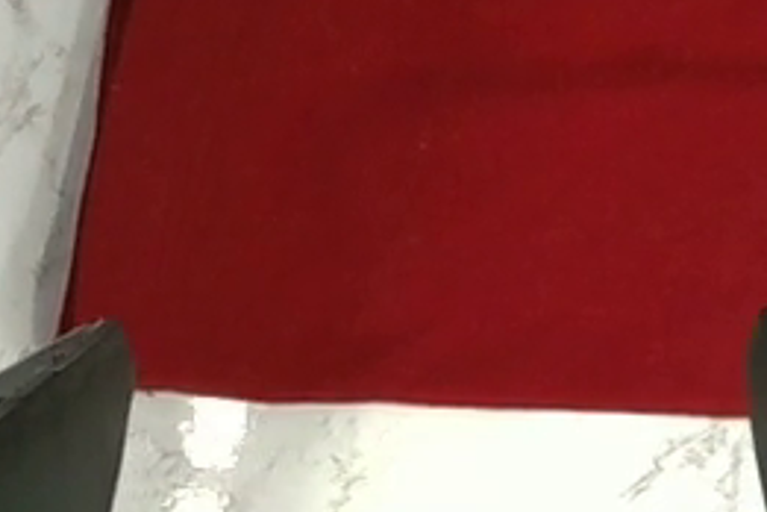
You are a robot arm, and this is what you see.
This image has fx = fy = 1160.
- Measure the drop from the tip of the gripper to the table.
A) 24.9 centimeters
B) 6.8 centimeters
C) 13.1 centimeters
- C
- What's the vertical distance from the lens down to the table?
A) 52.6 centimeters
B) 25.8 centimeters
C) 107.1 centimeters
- B
